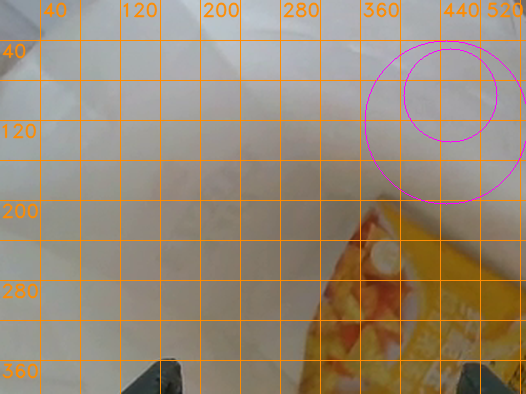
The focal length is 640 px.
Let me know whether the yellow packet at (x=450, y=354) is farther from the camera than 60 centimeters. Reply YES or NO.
NO
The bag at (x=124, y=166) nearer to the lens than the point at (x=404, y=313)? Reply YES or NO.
YES
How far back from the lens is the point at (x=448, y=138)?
Maybe 24.8 centimeters.
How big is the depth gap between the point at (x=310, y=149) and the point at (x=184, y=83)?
by 8.3 centimeters
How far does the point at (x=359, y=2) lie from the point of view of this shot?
It's about 21.0 centimeters away.
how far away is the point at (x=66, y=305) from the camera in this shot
The point at (x=66, y=305) sits about 24.6 centimeters away.
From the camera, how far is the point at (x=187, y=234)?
Roughly 32.8 centimeters.
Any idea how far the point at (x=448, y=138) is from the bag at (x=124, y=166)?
Somewhere around 13.2 centimeters.
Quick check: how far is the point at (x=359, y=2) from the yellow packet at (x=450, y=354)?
I'd say 20.4 centimeters.
